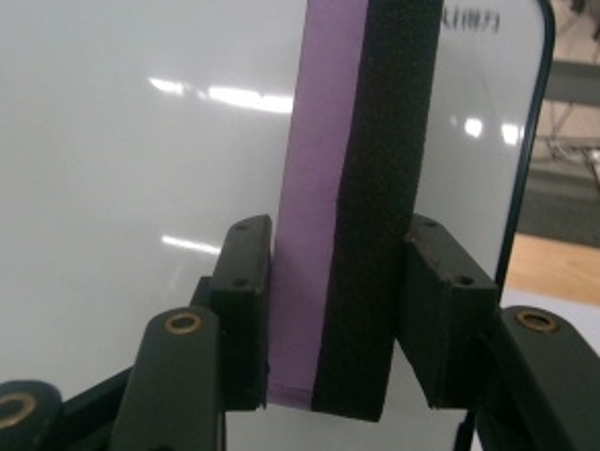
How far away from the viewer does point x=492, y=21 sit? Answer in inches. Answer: 5.4 in.
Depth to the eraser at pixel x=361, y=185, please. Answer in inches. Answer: 3.6 in.
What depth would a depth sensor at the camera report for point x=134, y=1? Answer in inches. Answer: 6.6 in.
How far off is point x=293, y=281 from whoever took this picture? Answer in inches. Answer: 3.7 in.
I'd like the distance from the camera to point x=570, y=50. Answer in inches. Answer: 82.6 in.
